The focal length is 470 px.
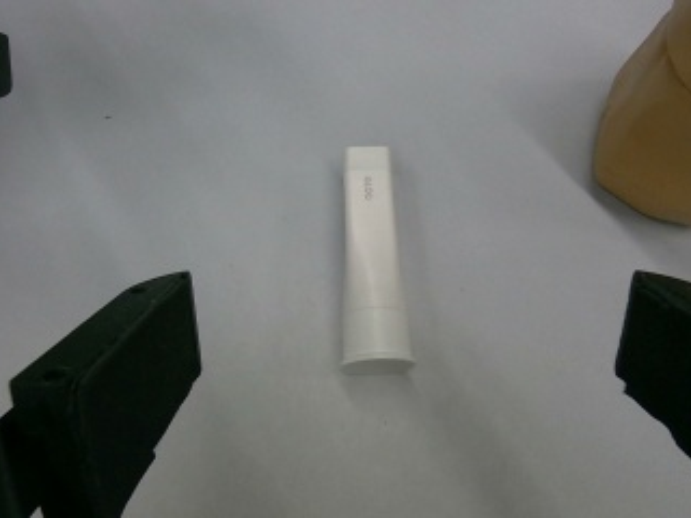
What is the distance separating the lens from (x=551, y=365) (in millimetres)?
176

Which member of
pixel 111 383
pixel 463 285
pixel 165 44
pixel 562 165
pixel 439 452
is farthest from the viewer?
pixel 165 44

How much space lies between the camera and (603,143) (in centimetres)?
19.4

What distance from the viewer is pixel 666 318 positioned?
7.9 cm

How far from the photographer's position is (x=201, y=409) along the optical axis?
0.566 ft

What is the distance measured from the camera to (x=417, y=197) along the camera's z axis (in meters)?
0.20

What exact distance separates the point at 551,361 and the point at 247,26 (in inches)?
8.55

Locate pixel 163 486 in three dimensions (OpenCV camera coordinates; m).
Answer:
(-0.062, 0.078, 0.163)

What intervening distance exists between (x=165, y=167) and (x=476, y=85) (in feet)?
0.50

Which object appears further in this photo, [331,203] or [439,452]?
[331,203]

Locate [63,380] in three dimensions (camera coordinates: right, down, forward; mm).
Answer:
(-35, 15, 60)

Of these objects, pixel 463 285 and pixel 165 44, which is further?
pixel 165 44

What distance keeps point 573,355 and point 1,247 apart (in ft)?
0.77

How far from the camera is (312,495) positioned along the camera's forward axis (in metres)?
0.16

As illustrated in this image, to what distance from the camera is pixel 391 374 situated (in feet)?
0.57

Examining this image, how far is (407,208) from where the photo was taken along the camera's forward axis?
0.20 m

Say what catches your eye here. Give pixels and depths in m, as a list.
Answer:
- tube (374, 260): 0.171 m

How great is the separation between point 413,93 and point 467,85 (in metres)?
0.03
